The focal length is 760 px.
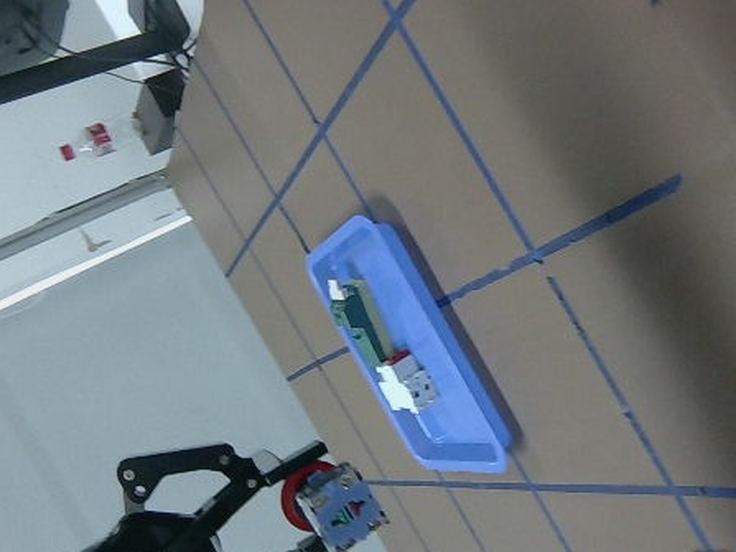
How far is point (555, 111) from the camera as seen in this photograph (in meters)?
0.607

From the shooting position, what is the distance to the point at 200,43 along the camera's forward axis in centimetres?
114.5

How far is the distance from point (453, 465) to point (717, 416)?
0.451 m

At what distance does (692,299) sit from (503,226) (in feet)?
0.722

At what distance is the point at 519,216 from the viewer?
714 millimetres

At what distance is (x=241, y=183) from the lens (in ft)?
4.085

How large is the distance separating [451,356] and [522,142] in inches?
12.98

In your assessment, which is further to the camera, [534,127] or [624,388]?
[624,388]

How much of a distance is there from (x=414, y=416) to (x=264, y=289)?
417 mm

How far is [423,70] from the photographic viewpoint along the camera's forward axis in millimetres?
738

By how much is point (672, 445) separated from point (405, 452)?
1.672 feet

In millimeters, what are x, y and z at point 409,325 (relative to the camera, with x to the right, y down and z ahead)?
(53, 63, 969)

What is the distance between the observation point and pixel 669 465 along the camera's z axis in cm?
68.6

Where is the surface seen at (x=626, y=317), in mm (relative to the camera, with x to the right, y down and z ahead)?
(223, 36, 648)

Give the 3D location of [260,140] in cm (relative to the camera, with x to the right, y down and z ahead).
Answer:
(-15.4, -19.5, 111.1)

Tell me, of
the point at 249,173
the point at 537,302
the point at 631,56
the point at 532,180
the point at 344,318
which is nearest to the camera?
the point at 631,56

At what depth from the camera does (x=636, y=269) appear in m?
0.612

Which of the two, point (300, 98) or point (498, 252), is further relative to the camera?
point (300, 98)

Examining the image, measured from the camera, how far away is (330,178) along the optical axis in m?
0.989

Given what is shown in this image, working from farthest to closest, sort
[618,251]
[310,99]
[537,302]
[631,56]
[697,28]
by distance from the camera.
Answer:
[310,99]
[537,302]
[618,251]
[631,56]
[697,28]

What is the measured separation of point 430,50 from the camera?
718mm

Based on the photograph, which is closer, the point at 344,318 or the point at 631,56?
the point at 631,56

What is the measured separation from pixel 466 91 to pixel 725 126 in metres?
0.272
